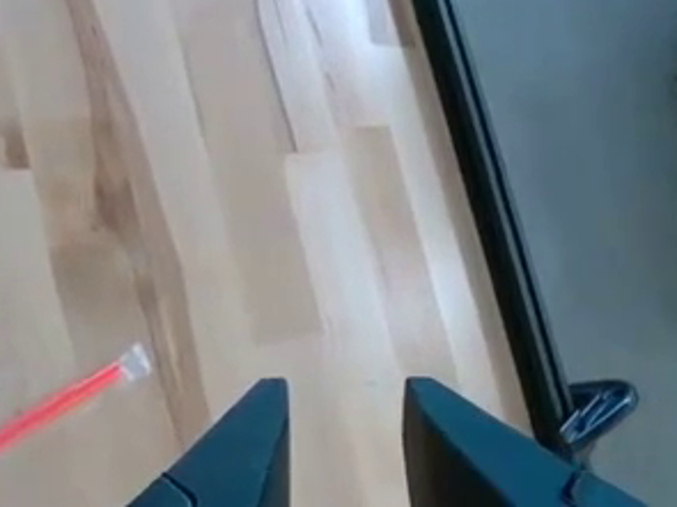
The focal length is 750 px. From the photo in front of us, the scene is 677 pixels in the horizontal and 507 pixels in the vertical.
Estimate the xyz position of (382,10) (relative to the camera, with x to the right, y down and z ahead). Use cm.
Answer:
(2.7, -15.3, 48.2)

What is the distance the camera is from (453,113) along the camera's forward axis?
0.490 m

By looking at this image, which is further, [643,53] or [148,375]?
[643,53]

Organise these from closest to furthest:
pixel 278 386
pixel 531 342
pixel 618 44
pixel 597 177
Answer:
pixel 278 386, pixel 531 342, pixel 597 177, pixel 618 44

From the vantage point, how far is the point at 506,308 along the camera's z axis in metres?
0.471

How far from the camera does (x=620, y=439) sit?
1.934 metres

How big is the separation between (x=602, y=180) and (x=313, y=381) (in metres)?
2.004

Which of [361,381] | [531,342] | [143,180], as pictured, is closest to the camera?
[143,180]

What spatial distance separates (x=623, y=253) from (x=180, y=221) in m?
2.022

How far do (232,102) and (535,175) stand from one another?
5.659 ft

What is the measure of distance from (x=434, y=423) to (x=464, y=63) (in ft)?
1.429

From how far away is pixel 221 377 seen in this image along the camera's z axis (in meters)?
0.339

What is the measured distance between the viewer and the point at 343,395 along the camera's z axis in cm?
37.8

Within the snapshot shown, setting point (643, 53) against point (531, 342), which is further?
point (643, 53)

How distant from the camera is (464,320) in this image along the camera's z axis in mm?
451

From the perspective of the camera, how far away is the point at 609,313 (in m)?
2.054

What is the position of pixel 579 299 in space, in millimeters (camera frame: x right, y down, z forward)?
(627, 122, 1989)

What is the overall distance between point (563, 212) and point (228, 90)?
177.8cm

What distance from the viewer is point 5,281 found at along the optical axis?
0.291 meters

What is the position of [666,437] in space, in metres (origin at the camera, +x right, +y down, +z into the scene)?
(0.893, 0.503, 2.064)

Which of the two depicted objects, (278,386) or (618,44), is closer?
(278,386)

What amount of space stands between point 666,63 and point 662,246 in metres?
0.733

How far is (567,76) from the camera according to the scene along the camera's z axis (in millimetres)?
2236
